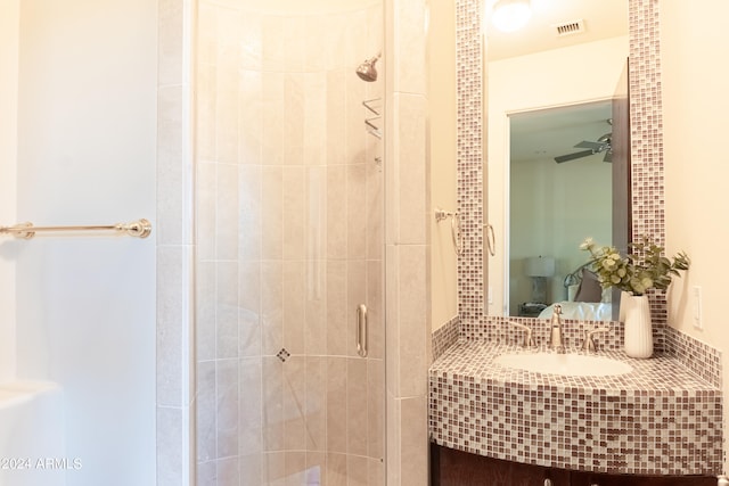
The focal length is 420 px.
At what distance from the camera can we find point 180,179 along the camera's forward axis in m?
1.37

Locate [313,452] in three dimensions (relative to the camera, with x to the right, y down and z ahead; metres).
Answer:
(-0.23, 0.97, 1.95)

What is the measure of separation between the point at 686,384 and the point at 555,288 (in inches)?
25.0

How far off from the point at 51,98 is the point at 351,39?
3.91ft

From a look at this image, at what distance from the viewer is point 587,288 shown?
5.89ft

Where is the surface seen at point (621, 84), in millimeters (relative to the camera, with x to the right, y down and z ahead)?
(1064, -656, 1749)

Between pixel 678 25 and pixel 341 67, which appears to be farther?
pixel 341 67

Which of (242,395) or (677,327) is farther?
(242,395)

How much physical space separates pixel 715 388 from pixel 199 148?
182cm

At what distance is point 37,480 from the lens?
4.62 feet

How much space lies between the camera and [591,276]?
178 cm

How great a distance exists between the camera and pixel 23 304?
151 cm

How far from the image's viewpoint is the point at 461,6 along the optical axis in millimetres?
1928

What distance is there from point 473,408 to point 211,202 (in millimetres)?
1257

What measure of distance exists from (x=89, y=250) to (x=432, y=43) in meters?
1.40

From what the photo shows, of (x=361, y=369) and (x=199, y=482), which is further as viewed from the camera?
(x=361, y=369)

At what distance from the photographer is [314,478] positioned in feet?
6.32

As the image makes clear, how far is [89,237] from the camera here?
57.4 inches

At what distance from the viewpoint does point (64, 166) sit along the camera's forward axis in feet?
4.86

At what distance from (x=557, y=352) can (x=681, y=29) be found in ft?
4.16

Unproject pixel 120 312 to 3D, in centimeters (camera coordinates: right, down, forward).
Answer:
(-82, 23, 142)
